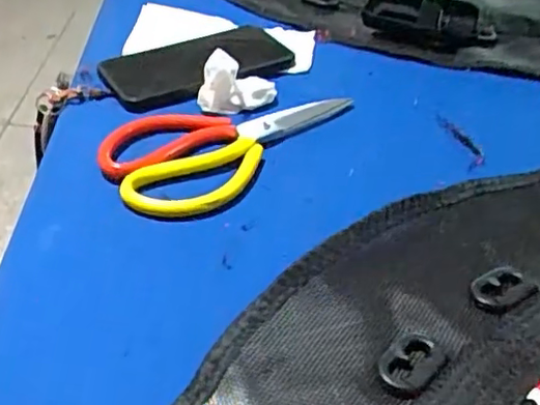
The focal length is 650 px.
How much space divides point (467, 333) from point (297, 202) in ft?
0.473

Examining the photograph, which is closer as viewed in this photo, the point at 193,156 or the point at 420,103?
the point at 193,156

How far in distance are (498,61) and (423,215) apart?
0.908ft

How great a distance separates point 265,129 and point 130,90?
0.124 metres

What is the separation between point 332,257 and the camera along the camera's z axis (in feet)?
1.259

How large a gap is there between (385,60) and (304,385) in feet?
1.253

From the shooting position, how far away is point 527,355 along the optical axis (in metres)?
0.351

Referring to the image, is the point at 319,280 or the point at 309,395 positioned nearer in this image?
the point at 309,395

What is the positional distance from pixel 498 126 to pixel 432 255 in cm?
19.9

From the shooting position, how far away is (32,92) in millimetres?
2040

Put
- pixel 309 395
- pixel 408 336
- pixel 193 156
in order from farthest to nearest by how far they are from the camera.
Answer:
pixel 193 156, pixel 408 336, pixel 309 395

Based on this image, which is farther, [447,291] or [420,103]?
[420,103]

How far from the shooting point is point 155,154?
0.460 meters

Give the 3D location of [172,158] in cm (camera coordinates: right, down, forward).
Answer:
(-7.1, -3.2, 46.5)

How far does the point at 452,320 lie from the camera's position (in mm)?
370

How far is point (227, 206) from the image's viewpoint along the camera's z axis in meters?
0.433

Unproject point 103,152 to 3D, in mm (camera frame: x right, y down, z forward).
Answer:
(-119, -36, 455)

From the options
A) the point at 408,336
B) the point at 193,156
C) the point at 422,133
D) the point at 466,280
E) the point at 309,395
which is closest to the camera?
the point at 309,395

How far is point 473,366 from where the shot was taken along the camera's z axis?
0.343 m

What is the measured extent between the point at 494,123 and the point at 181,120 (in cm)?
26.0

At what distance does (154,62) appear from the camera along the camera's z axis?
21.95 inches

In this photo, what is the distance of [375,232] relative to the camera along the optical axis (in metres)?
0.402

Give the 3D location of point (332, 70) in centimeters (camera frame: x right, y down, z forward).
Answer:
(5.7, -12.1, 59.8)
